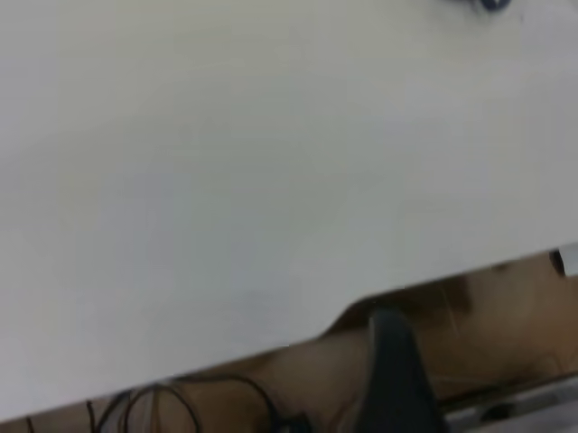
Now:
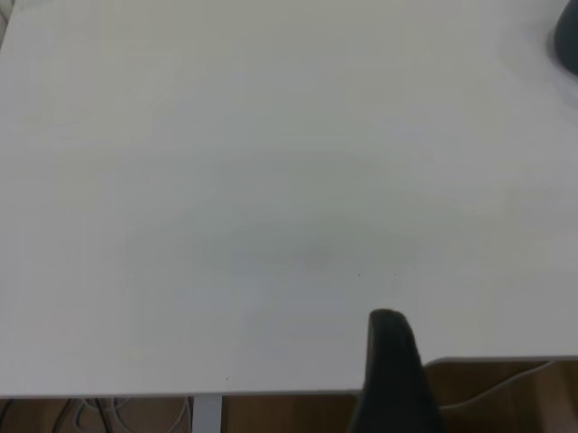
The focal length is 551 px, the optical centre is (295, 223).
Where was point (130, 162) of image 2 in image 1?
[19, 176]
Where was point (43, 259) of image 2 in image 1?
out of view
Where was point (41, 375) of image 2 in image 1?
out of view
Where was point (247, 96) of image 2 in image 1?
[123, 76]
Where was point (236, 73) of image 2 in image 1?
[104, 52]
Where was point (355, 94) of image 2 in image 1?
[233, 53]
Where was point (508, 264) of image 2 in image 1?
[405, 201]
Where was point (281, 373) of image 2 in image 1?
[223, 350]
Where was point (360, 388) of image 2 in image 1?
on the gripper
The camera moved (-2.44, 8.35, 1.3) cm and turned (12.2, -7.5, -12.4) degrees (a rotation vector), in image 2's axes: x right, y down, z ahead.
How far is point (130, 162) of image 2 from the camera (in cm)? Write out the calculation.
Same point in image 1: (19, 176)
Lens distortion: small
Without the rotation = (19, 176) rotated by (-12.2, 7.5, 12.4) degrees = (108, 245)
Shift in y = 245 − 162 = 83 px
Pixels from centre = 245 − 223 = 22 px
Depth = (focal length × move down − pixels from centre × move ahead) ÷ shift = (551 × 8.35 − 22 × 1.3) ÷ 83 = (4600.85 − 28.6) ÷ 83 = 4572.25 ÷ 83 = 55.1 cm
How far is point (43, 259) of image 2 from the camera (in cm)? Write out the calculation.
Same point in image 1: out of view, so can't triangulate
Depth ≈ 50.9 cm
